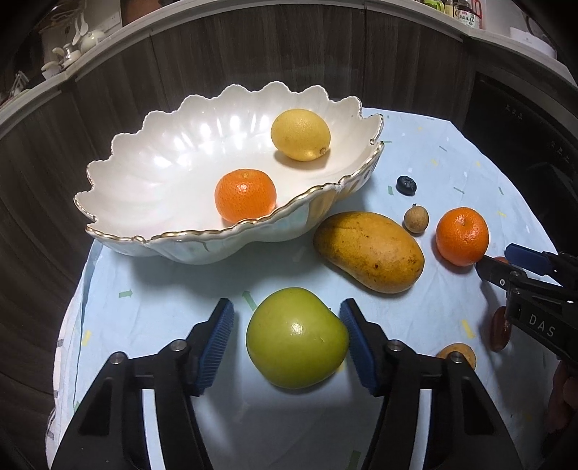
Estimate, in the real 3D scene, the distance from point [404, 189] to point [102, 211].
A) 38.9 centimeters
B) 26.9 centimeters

B

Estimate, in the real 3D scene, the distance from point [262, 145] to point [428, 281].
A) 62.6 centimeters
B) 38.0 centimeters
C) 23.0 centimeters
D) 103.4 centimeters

C

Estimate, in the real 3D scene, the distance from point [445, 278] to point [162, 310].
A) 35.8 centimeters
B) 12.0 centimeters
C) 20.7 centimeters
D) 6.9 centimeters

C

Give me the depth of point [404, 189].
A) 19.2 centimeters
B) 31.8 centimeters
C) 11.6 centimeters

A

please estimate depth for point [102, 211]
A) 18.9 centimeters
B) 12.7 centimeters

B

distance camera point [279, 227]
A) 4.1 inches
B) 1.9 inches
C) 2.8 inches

A

